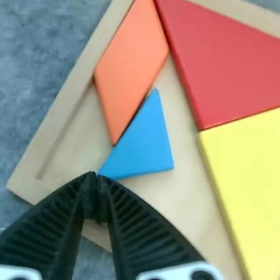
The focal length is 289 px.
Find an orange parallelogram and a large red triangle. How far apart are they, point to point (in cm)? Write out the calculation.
Orange parallelogram: at (130, 71), depth ≈ 12.7 cm
Large red triangle: at (224, 62), depth ≈ 12.2 cm
Difference in the image plane ≈ 3.9 cm
Depth difference = 12.7 - 12.2 = 0.5 cm
Distance = √(difference in the image plane² + depth difference²) = √(3.9² + 0.5²) = 3.9 cm
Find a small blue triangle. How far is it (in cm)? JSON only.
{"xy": [143, 147], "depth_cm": 12.0}
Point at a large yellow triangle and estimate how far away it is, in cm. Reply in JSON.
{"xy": [266, 178], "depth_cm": 11.4}
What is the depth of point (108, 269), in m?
0.123
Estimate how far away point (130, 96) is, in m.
0.125
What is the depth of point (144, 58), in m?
0.127
